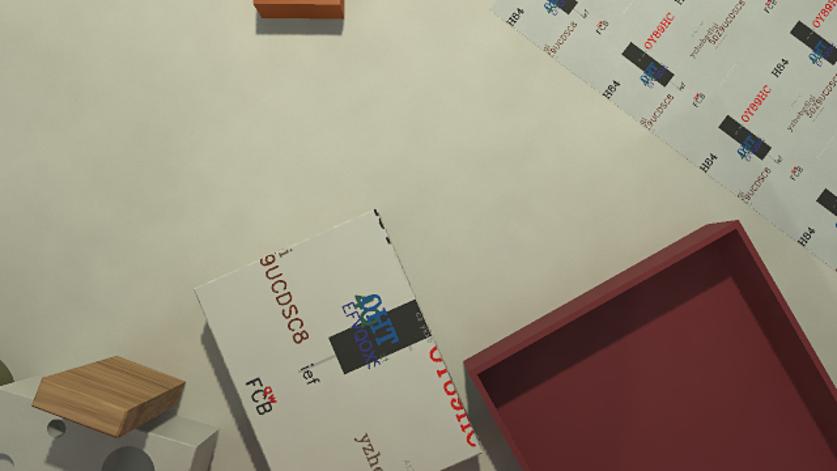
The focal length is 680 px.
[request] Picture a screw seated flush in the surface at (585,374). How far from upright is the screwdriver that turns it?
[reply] 0°
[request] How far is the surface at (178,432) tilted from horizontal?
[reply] 90°
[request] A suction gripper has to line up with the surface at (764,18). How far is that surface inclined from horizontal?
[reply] 0°
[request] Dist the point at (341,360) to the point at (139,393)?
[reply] 3.3 inches
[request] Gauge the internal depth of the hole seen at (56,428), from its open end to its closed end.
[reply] 0.4 inches
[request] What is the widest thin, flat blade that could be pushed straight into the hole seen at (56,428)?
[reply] 0.3 inches
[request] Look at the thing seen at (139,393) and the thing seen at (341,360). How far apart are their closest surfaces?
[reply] 1.2 inches
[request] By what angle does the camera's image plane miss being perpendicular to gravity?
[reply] 3°
